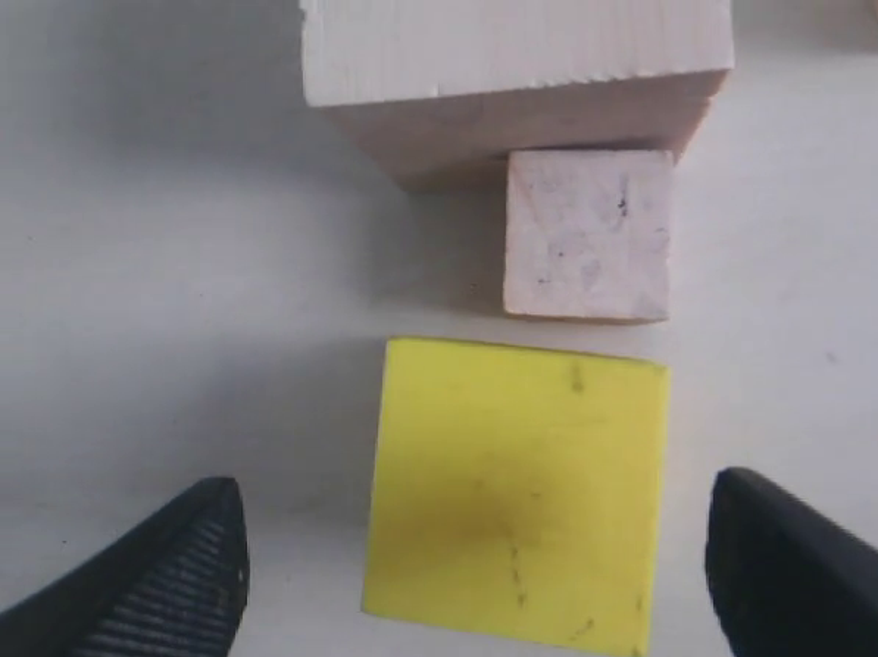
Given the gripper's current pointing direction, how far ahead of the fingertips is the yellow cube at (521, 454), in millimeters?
33 mm more.

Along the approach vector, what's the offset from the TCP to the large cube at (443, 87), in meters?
That'd be 0.043 m.

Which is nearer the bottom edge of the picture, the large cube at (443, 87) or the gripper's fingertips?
The gripper's fingertips are closer to the bottom edge than the large cube at (443, 87).

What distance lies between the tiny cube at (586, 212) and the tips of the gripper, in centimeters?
8.4 cm.

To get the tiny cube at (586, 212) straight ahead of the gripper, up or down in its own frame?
Move up.

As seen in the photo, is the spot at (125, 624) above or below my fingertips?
The spot at (125, 624) appears below the fingertips in the photo.

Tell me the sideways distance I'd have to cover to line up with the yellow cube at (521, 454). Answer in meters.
Should be 0.010 m to the right.

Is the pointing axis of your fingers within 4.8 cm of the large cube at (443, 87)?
No

